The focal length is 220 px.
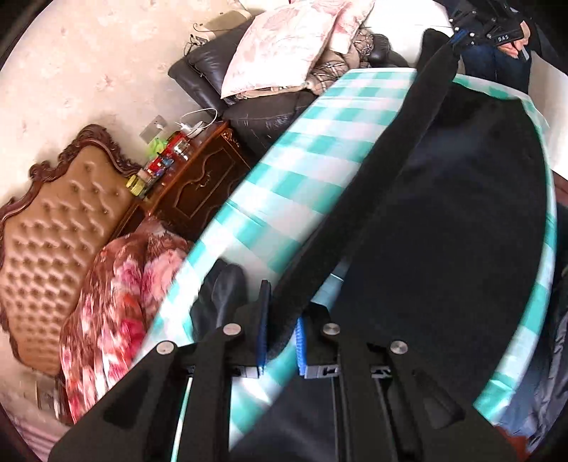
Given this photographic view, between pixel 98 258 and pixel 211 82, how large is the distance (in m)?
1.09

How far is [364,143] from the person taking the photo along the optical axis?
355 mm

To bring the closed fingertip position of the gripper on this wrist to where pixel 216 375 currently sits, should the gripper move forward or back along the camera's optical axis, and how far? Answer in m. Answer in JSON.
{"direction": "back", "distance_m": 0.077}

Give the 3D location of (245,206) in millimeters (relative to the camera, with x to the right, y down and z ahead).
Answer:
(-77, -54, 434)

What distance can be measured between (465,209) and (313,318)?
9.95 inches

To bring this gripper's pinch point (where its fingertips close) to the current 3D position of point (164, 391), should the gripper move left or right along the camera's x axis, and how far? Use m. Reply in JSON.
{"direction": "left", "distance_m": 0.036}

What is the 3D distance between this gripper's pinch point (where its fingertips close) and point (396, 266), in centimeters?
16.1

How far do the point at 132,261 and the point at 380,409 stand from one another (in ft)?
3.22

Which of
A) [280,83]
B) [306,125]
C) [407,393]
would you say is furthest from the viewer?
[280,83]

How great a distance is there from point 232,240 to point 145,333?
0.49 metres

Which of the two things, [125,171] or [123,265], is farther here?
[125,171]

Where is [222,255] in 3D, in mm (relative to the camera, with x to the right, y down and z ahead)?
(-113, 41, 396)

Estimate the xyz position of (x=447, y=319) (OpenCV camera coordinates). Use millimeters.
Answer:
(169, 89, 167)

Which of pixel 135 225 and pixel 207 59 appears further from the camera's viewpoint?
pixel 135 225

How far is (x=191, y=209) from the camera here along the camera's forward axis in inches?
37.21

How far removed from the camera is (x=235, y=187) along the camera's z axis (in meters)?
1.06

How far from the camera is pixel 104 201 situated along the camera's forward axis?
35.89 inches

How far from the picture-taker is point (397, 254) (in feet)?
0.76

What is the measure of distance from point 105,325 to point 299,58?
117.1 centimetres

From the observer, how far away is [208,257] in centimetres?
41.7

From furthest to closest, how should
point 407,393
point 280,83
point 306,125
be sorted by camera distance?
1. point 280,83
2. point 306,125
3. point 407,393

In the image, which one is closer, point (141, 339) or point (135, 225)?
point (141, 339)

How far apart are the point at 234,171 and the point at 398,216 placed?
2.986ft

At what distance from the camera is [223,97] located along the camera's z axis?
0.90 metres

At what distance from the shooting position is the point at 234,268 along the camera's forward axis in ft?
0.99

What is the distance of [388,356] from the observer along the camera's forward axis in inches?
2.38

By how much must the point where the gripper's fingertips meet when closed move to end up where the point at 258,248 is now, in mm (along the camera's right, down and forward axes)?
(-41, -9, 226)
